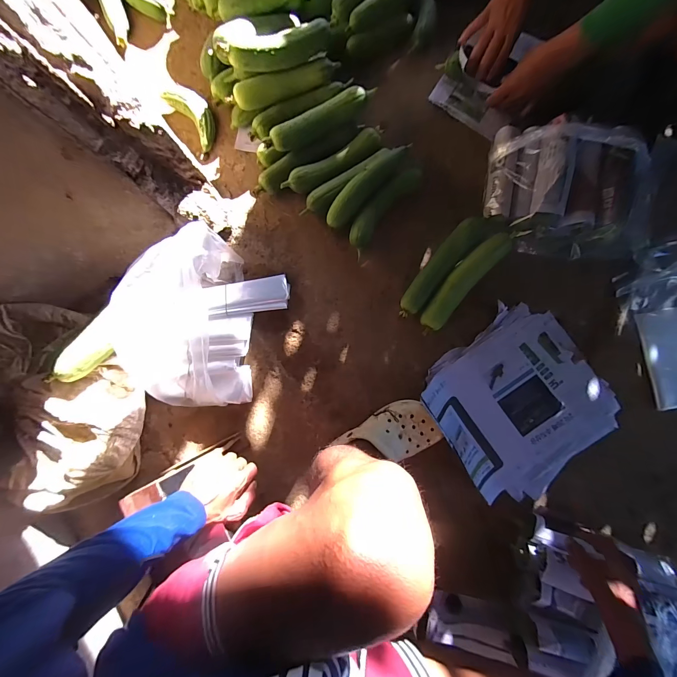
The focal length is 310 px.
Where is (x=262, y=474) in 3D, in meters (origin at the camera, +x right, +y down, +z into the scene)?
(-0.172, 0.306, 0.693)

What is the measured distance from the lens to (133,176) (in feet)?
1.838

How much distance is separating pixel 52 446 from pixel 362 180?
2.671 ft

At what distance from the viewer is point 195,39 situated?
2.467ft

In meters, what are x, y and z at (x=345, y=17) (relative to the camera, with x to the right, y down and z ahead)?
(0.015, -0.712, 0.685)

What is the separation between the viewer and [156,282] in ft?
2.023

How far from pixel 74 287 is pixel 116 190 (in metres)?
0.269

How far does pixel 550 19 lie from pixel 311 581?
1193mm

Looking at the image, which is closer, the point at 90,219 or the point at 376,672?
the point at 376,672

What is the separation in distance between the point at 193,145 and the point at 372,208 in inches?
17.79

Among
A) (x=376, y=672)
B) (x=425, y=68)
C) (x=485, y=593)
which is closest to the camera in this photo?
(x=376, y=672)

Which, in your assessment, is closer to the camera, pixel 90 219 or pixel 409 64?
pixel 90 219

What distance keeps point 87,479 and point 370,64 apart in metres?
1.074

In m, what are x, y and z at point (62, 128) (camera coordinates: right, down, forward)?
(-0.392, -0.299, 0.439)

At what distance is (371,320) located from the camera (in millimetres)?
701

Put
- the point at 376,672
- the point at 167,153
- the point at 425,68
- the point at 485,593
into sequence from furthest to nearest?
the point at 425,68, the point at 485,593, the point at 167,153, the point at 376,672

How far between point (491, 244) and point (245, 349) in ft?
1.842

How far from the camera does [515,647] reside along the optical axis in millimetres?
591

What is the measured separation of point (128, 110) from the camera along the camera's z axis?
0.487 metres

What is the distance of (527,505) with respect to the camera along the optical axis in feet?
2.111

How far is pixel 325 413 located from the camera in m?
0.692

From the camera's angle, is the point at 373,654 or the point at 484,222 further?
the point at 484,222

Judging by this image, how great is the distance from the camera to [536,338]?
673 mm
